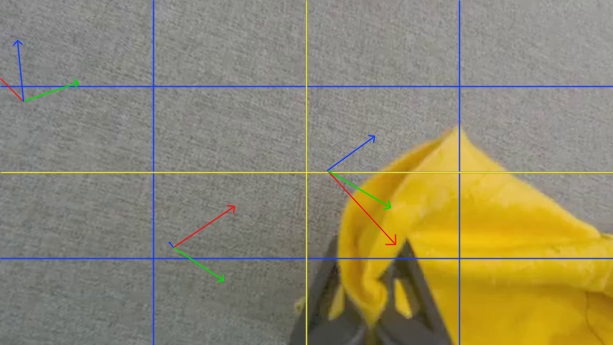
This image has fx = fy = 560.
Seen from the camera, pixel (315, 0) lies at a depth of 237 mm.
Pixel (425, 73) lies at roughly 241 mm from the camera.
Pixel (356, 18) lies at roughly 240 mm from the camera.
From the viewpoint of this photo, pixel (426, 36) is 250 mm away.
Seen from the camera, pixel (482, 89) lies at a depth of 248 mm.
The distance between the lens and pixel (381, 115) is 222 mm.
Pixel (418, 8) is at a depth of 256 mm.
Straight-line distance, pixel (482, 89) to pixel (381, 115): 58 mm.
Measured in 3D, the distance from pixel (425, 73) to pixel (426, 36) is 21 mm.
